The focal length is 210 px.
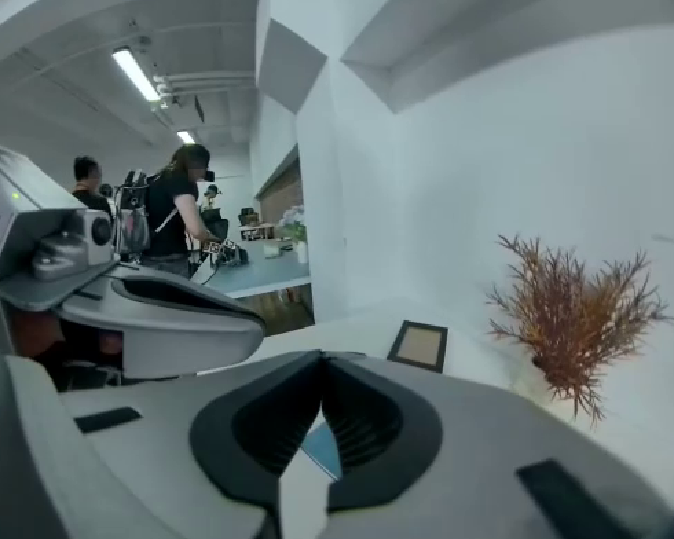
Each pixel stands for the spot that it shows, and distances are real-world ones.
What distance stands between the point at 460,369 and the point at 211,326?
0.440m

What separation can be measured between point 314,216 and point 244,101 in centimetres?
324.9

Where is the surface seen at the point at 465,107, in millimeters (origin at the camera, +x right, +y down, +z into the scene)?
(272, -323, 316)

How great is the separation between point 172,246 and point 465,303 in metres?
1.155

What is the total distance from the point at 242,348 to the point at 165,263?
1.059 meters

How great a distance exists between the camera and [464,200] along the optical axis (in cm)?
39.5

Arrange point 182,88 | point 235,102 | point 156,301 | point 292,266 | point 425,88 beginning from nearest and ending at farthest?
1. point 156,301
2. point 425,88
3. point 292,266
4. point 182,88
5. point 235,102

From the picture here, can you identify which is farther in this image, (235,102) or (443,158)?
(235,102)

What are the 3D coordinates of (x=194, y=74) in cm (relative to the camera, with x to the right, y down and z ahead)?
(-159.4, -217.4, 143.6)

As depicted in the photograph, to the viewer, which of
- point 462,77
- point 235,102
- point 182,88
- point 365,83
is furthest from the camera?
point 235,102

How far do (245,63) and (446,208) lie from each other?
3.012 metres

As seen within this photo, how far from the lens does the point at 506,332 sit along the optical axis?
288 millimetres

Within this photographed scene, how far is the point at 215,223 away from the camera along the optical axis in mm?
2151

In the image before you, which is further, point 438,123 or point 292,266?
point 292,266

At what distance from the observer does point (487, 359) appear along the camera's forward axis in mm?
366

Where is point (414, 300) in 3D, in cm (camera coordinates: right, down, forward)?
(23.4, 9.5, 61.0)

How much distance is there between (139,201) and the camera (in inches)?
25.56

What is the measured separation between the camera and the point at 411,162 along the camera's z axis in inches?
19.55

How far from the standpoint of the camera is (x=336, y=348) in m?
0.459

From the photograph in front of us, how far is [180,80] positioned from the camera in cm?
143.7

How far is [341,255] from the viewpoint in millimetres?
575

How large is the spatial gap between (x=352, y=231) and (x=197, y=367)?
0.490 m

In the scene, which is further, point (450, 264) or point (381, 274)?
point (381, 274)
